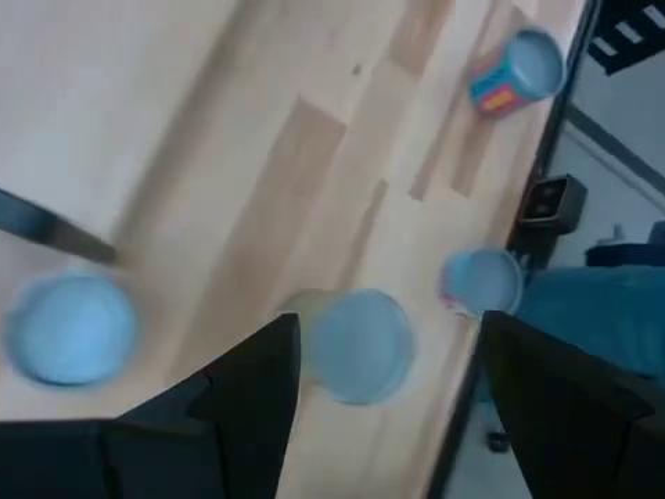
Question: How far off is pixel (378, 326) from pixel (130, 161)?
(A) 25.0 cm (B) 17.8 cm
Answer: (B) 17.8 cm

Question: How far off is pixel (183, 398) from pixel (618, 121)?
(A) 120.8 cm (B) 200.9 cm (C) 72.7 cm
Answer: (B) 200.9 cm

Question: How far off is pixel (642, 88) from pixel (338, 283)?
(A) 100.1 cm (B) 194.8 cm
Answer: (B) 194.8 cm

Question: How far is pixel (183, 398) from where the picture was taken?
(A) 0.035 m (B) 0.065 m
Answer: (B) 0.065 m

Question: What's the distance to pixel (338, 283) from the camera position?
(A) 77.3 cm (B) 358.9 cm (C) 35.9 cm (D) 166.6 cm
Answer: (C) 35.9 cm

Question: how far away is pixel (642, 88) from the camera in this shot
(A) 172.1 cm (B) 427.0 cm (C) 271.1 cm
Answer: (A) 172.1 cm

